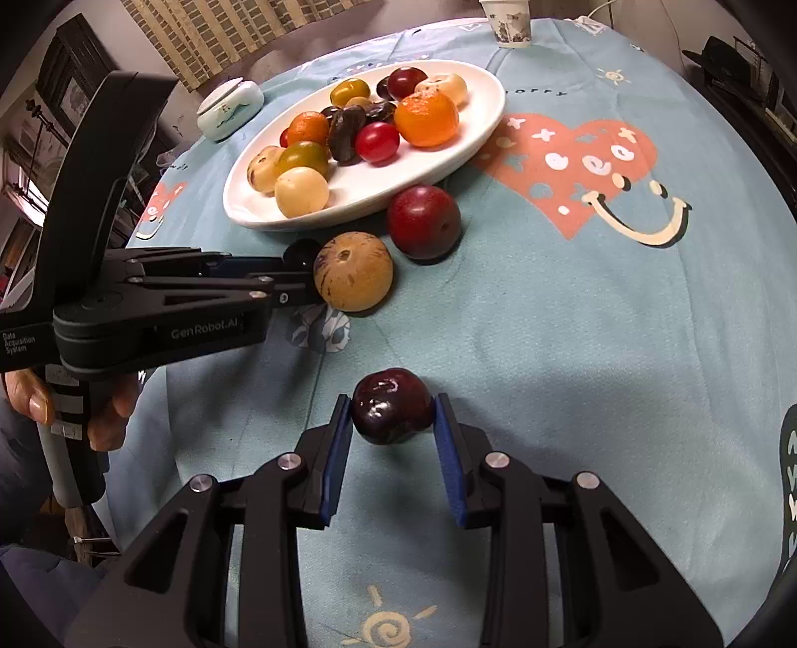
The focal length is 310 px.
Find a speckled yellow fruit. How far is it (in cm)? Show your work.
Position in the image: (352, 268)
Endpoints: (313, 275), (392, 268)
Apparent span = √((392 − 313)² + (275 − 268)²) = 79 px
Physical span ≈ 4.0 cm
Distance = focal length × physical span ÷ apparent span = 310 × 4.0 ÷ 79 = 15.7 cm
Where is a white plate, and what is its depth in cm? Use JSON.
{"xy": [253, 210], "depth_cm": 22.3}
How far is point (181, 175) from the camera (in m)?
0.409
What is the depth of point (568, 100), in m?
0.184
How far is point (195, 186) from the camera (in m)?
0.355
